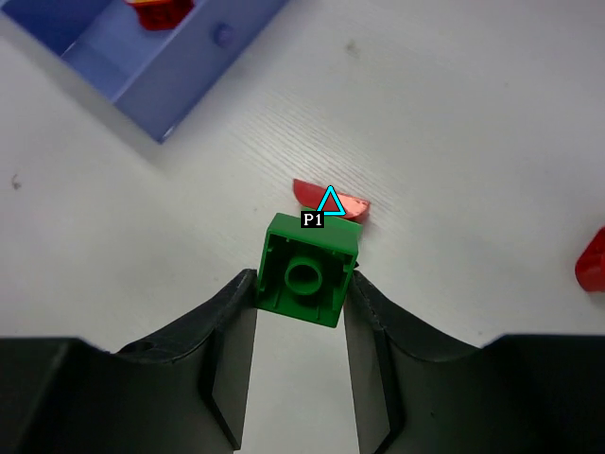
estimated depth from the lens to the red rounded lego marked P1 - 28.6 cm
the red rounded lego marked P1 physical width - 1.8 cm
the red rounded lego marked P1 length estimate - 6.1 cm
